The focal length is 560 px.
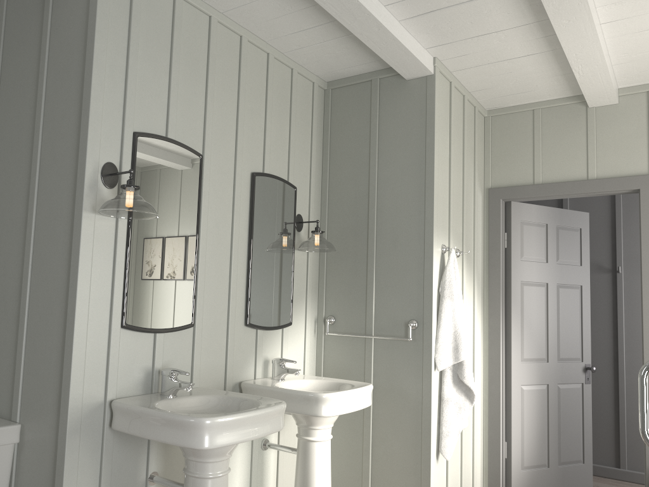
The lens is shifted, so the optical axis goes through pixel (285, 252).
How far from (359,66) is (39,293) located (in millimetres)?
2277

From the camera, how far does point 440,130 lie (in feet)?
11.0

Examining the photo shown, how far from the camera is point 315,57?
3.34 metres

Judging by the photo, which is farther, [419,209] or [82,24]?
[419,209]

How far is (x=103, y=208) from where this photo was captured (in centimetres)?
212

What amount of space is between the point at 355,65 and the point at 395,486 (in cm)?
250

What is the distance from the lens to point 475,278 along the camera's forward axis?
3807 mm

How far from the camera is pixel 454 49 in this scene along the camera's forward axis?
3186 mm

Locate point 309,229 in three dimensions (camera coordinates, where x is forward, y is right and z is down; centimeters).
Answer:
(351, 15, -14)

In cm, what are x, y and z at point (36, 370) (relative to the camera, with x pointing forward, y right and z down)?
(228, -101, 48)

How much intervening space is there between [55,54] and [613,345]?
4.62 metres

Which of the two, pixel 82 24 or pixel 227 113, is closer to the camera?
pixel 82 24

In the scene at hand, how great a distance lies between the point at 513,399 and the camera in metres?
3.87

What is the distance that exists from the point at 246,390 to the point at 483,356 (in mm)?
1934

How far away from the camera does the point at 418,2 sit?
271cm

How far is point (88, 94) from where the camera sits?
2.24 m

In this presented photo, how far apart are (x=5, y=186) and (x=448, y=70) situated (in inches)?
102

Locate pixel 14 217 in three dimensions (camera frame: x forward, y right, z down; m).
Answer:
(2.49, -1.20, -0.15)

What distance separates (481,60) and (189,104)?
1785 mm

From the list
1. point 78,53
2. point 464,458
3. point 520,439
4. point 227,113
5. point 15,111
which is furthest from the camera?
point 520,439

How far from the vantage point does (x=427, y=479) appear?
3079 millimetres

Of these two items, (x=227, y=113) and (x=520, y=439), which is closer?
(x=227, y=113)

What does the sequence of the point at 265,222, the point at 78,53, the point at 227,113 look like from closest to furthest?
the point at 78,53, the point at 227,113, the point at 265,222
